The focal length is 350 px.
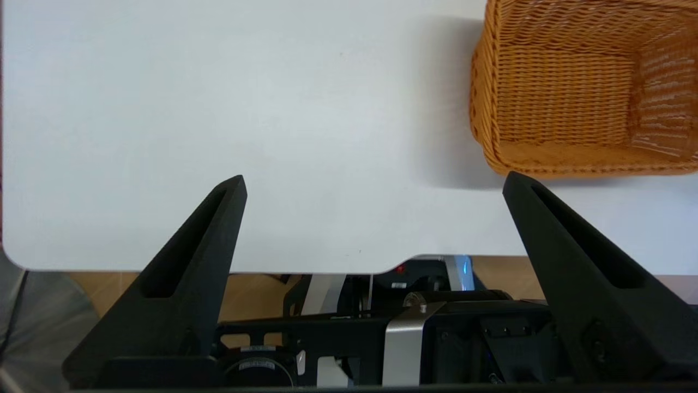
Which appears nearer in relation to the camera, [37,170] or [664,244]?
[37,170]

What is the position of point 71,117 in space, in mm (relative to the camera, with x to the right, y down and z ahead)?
(-287, -85, 353)

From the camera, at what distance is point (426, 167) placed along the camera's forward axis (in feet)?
1.426

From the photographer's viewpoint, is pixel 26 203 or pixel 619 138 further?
pixel 619 138

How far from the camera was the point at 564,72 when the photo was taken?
448 mm

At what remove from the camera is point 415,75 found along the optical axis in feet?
1.391

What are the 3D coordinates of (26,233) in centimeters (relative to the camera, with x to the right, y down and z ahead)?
(-33.1, 3.3, 35.3)

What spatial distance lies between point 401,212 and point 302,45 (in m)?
0.224

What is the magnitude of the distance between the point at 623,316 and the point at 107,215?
0.431 m

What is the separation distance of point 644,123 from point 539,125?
13.9cm

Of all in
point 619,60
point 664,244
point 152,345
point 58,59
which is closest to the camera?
point 152,345

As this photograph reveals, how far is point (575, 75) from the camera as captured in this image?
1.476ft

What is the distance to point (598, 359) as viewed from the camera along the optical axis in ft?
0.253

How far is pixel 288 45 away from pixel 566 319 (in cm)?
38.6

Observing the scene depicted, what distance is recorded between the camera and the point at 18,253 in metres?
0.353

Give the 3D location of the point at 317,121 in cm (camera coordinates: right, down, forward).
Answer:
(-4.2, -9.1, 40.4)

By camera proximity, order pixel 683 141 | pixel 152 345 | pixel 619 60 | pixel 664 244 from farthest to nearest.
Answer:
pixel 664 244 > pixel 619 60 > pixel 683 141 > pixel 152 345

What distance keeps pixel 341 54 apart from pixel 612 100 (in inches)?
14.29

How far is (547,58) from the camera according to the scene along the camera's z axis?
1.450 feet

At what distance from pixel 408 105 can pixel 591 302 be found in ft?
1.223

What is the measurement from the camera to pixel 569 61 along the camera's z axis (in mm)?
448

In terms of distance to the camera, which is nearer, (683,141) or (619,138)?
(683,141)

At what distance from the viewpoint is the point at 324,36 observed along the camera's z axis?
399mm
